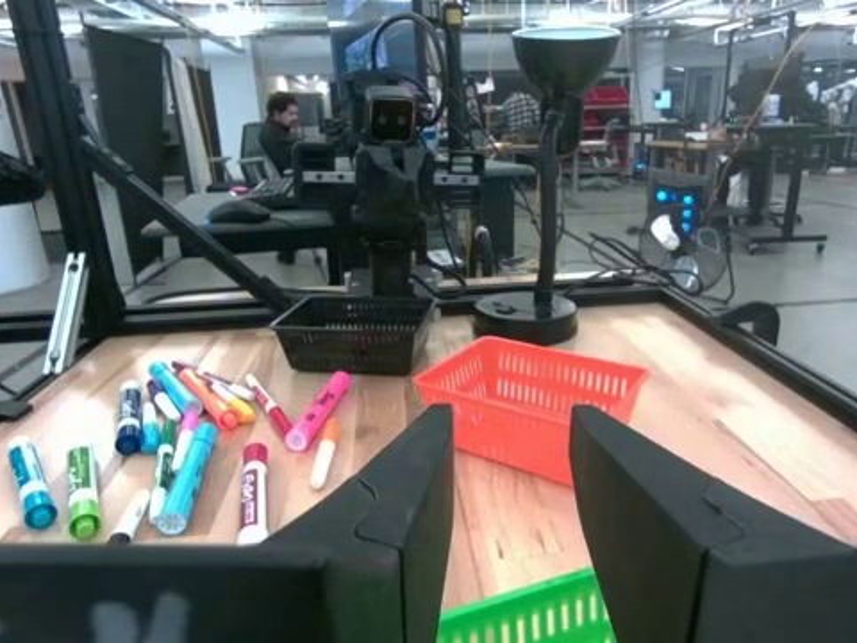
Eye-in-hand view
[request] When pixel columns are numbered from the right, which object has the smaller column index, the yellow-green marker located at (x=81, y=456) or the pink marker located at (x=299, y=438)?
A) the pink marker B) the yellow-green marker
[reply] A)
[request] Would pushing the pink marker located at (x=299, y=438) to the left, as seen from the camera, move it toward the yellow-green marker located at (x=81, y=456)?
A) yes B) no
[reply] A)
